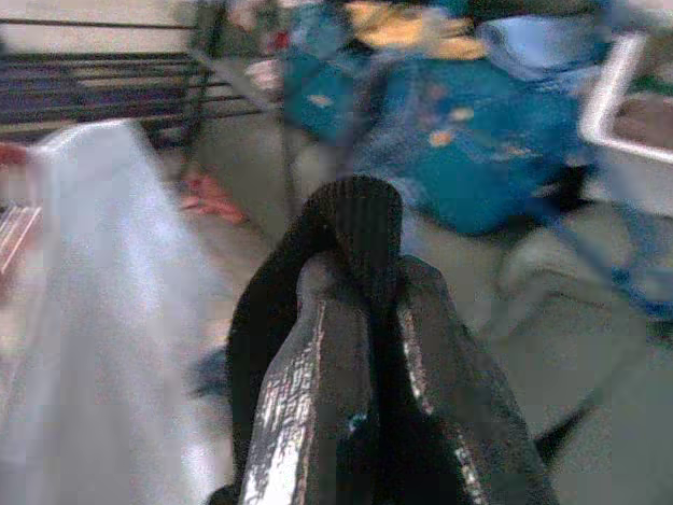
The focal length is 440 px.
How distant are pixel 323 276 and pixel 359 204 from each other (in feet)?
0.049

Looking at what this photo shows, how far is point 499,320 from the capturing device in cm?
70.4

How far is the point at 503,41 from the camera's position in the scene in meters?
0.643

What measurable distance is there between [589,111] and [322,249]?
26.80 inches

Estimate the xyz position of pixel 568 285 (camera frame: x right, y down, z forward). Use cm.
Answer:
(31.4, 4.5, 58.9)

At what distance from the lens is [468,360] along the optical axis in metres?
0.062

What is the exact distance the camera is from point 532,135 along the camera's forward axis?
0.622 meters

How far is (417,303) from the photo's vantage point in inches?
2.75

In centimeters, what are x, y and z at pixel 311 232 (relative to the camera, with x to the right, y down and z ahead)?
(-0.5, -0.4, 9.0)

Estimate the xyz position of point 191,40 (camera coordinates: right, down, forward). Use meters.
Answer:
(-0.307, -0.448, 0.918)

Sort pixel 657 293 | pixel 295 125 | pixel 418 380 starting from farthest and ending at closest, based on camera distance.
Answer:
1. pixel 295 125
2. pixel 657 293
3. pixel 418 380

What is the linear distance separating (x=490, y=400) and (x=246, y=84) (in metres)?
0.962

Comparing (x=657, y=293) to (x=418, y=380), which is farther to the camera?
(x=657, y=293)

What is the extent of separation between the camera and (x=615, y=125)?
1.991ft

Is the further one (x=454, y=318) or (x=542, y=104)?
(x=542, y=104)

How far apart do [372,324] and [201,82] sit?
1021mm

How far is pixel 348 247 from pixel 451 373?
27 millimetres

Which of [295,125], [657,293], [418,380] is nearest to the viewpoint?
[418,380]

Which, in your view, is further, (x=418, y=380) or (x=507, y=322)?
(x=507, y=322)

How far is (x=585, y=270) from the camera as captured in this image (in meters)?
0.569

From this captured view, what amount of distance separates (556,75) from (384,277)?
2.251ft

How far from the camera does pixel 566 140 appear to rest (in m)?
0.642

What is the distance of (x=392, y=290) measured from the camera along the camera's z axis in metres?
0.074
